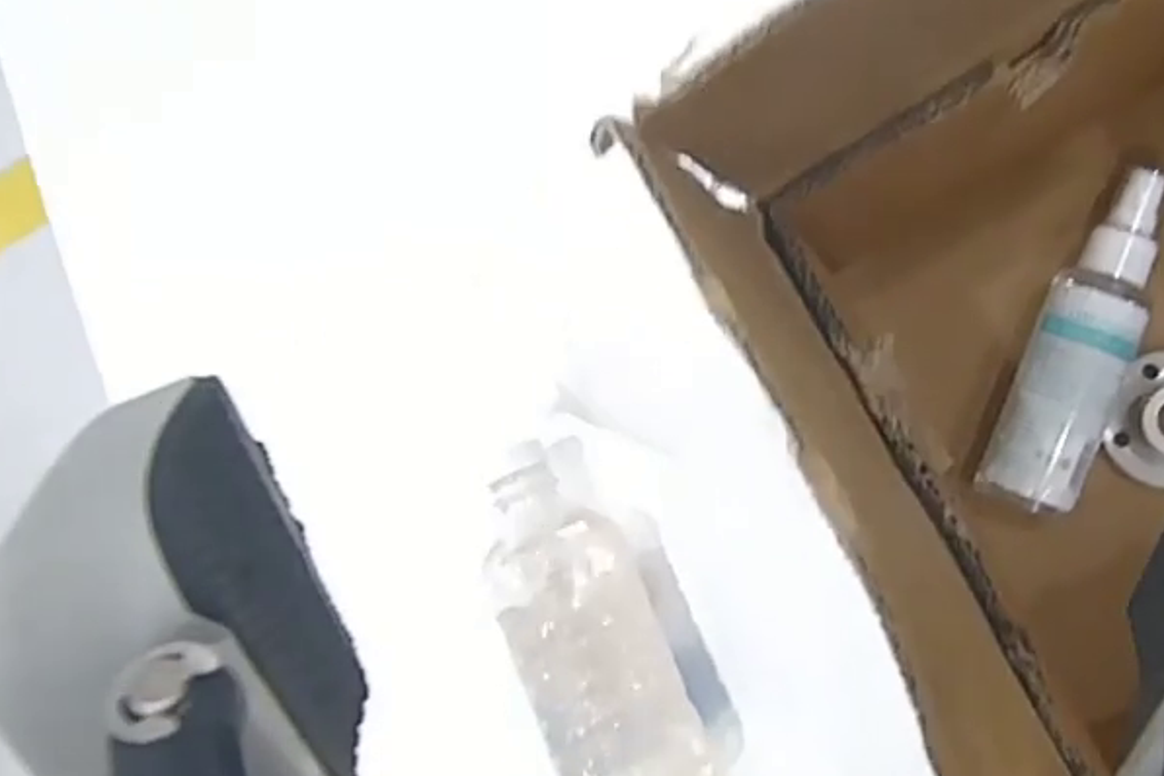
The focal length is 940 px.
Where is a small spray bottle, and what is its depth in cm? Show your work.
Position in the image: (1061, 400)
Edges: (1021, 505), (1155, 168)
Size in pixels = sqrt((1155 - 1021)**2 + (505 - 168)**2) = 363 px
Real size ~ 14.1 cm
Distance = focal length * real size / size in pixels = 940 * 14.1 / 363 = 36.5 cm
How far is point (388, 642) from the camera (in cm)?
44.4
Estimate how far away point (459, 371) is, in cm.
43.1
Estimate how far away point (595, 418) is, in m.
0.419
